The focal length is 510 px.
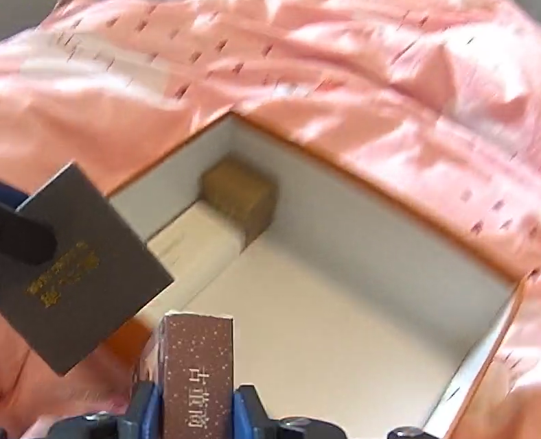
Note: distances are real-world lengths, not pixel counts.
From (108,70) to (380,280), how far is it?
0.39m

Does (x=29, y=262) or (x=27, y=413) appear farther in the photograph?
(x=27, y=413)

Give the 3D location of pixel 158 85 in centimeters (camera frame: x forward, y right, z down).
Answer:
(61.3, -13.4, -16.8)

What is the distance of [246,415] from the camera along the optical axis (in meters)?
0.11

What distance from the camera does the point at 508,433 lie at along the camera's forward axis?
35.9cm

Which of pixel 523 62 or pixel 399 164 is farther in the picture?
pixel 523 62

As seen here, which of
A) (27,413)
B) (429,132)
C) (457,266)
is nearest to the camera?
(27,413)

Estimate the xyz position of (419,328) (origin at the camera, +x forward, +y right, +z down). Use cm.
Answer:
(45.1, 13.8, 9.6)

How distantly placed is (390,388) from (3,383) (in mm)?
319

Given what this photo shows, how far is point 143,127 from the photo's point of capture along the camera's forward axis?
526mm

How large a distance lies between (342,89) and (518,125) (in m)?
0.25

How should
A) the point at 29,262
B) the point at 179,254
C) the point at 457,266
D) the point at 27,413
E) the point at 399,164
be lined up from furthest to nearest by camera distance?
1. the point at 399,164
2. the point at 179,254
3. the point at 457,266
4. the point at 27,413
5. the point at 29,262

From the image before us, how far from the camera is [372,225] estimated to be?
17.07 inches

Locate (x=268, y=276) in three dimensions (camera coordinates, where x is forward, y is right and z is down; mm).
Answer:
(474, -2, 52)

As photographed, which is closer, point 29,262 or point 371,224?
point 29,262

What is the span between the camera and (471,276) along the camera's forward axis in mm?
391

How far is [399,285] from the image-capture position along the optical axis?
1.476 feet

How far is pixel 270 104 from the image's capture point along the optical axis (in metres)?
0.59

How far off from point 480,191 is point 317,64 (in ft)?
0.97

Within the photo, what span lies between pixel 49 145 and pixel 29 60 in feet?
0.56

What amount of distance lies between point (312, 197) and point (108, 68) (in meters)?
0.31

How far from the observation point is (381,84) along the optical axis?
0.72 meters

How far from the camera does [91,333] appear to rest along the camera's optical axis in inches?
9.01
